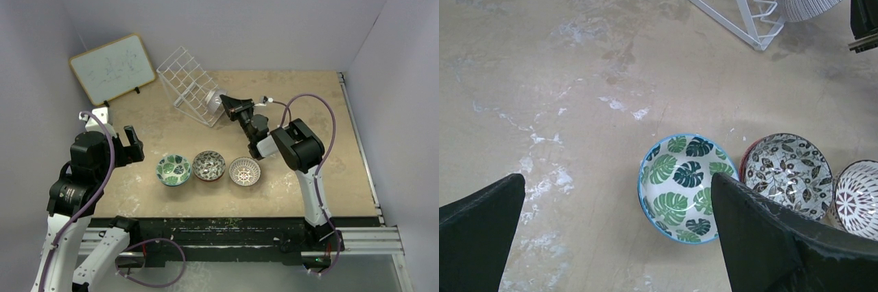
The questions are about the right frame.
In this picture, the green leaf bowl at pixel column 687, row 187 is left of the gripper or right? -> From what I can see, right.
What's the camera depth reading for the green leaf bowl at pixel column 687, row 187? Roughly is fine. -> 16 inches or so.
